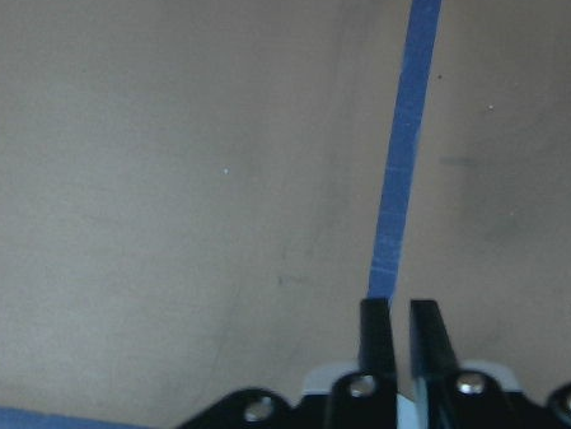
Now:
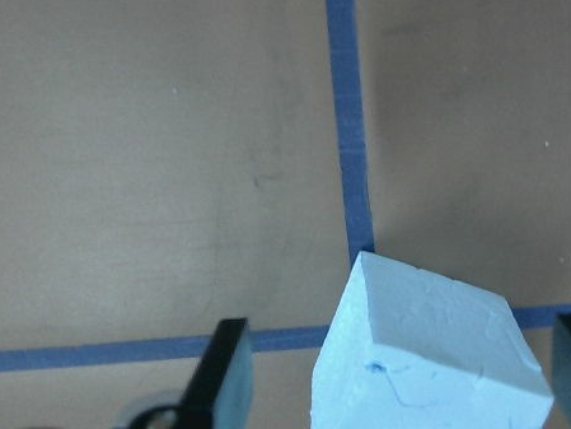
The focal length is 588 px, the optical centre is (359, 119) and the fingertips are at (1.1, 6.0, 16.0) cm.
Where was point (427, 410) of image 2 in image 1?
out of view
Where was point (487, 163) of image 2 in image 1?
[515, 312]
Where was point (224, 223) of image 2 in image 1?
[236, 316]
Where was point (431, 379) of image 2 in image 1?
out of view
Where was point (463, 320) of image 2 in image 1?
out of view
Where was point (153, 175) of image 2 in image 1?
[179, 249]
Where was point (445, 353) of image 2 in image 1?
out of view
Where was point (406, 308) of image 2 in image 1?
out of view
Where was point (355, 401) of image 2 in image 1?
out of view
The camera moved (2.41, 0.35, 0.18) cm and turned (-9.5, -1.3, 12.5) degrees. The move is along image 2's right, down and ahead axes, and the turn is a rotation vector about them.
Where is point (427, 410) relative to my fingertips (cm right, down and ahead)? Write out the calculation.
In image 1: out of view, so can't triangulate
Depth ≈ 17.7 cm
Right of the camera = (x − centre x) × depth / focal length = (427 − 359) × 17.7 / 588 = 2.0 cm
Down from the camera = (y − centre y) × depth / focal length = (410 − 119) × 17.7 / 588 = 8.8 cm
Offset = (right, down, depth) − fingertips = (2.0, 8.8, 17.7) − (1.1, 6.0, 16.0) = (0.9, 2.8, 1.7) cm
Between the fingers? no
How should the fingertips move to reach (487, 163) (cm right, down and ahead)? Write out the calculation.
In image 1: (515, 312)
Lens distortion: small
Without the rotation = (515, 312) rotated by (9.5, 1.3, -12.5) degrees = (550, 172)
Parallax in x = 550 − 487 = 63 px
Pixels from centre = 550 − 359 = 191 px
Depth = (focal length × move right − pixels from centre × move ahead) / parallax = (588 × 2.41 − 191 × 0.18) / 63 = (1417.08 − 34.38) / 63 = 1382.7 / 63 = 21.9 cm
Right of the camera = (x − centre x) × depth / focal length = (487 − 359) × 21.9 / 588 = 4.8 cm
Down from the camera = (y − centre y) × depth / focal length = (163 − 119) × 21.9 / 588 = 1.6 cm
Offset = (right, down, depth) − fingertips = (4.8, 1.6, 21.9) − (1.1, 6.0, 16.0) = (3.7, -4.4, 5.9) cm
Between the fingers? no
